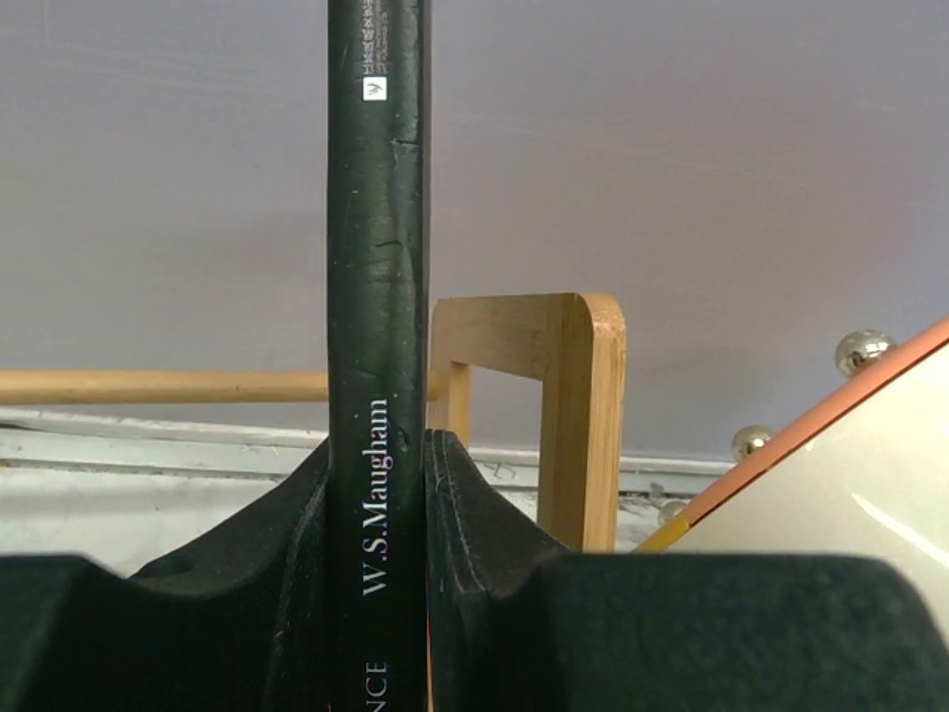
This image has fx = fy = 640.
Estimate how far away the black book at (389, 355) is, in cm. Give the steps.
Actual size: about 1.7 cm
Edge pixels: (330, 355), (425, 356)
Apparent size = sqrt((425 - 330)^2 + (356 - 355)^2) = 95 px
Distance = focal length * actual size / apparent size = 640 * 1.7 / 95 = 11.5 cm
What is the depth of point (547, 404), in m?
0.213
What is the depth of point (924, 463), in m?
0.197
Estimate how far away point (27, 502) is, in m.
0.355
